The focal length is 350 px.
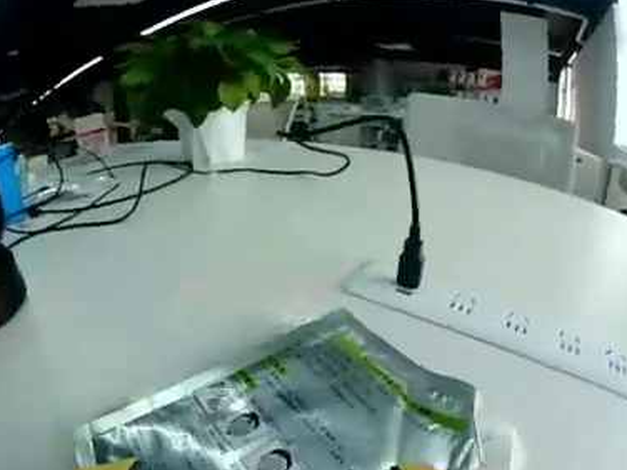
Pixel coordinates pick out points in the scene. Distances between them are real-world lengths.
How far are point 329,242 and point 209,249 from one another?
109 mm

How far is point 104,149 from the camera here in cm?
104.3

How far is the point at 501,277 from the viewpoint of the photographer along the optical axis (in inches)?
10.38

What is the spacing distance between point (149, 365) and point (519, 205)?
0.512 meters

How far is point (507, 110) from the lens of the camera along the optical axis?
721 mm

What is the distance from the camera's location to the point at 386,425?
0.397 feet

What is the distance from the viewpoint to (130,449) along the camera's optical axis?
10.4cm

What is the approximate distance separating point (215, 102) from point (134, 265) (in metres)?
0.401

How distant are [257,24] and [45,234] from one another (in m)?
5.660

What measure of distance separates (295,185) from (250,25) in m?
5.575

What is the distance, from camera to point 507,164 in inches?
28.27

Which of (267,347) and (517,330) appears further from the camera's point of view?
(517,330)

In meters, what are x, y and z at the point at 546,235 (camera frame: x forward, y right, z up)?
(0.360, 0.280, 0.012)

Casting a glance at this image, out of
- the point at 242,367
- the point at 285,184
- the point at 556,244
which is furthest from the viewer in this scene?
the point at 285,184

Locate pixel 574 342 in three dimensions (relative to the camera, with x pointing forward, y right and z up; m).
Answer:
(0.185, 0.181, -0.062)

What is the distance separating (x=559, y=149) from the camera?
0.649 meters

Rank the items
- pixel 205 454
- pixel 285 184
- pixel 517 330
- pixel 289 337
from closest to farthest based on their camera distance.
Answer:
pixel 205 454 → pixel 289 337 → pixel 517 330 → pixel 285 184

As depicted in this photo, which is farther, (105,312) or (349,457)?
(105,312)

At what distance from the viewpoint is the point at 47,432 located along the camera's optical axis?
118mm

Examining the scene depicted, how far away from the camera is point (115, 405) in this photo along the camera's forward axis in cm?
14.1

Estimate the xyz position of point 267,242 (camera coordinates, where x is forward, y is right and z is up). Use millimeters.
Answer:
(321, -41, -7)

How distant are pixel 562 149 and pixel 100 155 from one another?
4.409 ft

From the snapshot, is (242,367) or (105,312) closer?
(242,367)
